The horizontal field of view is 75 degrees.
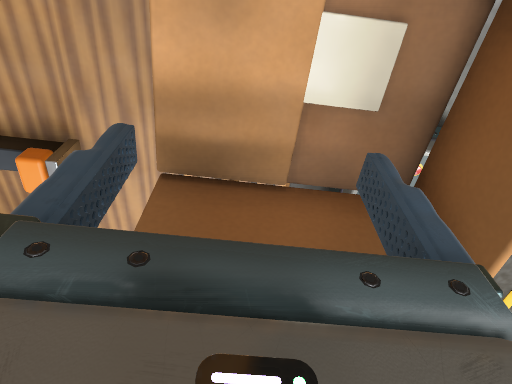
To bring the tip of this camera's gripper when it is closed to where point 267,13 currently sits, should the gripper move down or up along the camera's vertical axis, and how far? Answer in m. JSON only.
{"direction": "up", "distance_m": 0.095}

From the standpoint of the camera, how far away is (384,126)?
0.259 meters

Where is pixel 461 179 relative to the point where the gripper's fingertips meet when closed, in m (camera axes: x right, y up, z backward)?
(0.143, -0.009, -0.064)

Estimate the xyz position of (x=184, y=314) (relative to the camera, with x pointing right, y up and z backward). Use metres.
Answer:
(-0.013, -0.023, -0.061)

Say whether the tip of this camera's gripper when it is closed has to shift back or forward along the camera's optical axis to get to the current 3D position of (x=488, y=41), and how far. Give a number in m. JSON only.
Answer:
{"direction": "forward", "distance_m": 0.053}

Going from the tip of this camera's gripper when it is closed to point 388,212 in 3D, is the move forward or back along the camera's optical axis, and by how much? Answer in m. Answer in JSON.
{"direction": "back", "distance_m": 0.030}

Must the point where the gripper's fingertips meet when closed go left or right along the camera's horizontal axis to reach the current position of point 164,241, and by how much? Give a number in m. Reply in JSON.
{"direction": "left", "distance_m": 0.018}

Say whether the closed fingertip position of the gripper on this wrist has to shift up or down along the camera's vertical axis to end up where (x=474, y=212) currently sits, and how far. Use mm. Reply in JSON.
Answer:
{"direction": "down", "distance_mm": 30}

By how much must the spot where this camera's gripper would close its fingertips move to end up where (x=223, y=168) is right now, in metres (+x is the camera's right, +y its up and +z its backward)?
(-0.024, 0.002, -0.110)

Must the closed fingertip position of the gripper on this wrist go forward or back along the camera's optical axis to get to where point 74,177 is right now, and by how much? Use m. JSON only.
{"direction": "back", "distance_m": 0.051}

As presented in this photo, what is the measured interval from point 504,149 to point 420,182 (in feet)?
0.286

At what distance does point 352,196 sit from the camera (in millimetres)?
288

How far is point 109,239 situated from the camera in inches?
2.90

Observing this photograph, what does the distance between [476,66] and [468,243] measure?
120mm

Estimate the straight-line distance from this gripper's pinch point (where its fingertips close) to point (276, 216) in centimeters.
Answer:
9.7

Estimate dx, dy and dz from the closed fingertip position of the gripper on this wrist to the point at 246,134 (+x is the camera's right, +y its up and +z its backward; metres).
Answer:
(-0.005, 0.027, -0.093)

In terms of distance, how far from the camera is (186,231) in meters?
0.225

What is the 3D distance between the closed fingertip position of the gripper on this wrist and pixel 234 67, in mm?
95

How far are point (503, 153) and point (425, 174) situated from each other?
0.079 metres

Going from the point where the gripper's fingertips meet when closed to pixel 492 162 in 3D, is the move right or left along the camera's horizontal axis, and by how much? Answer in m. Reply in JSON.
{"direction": "right", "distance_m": 0.145}
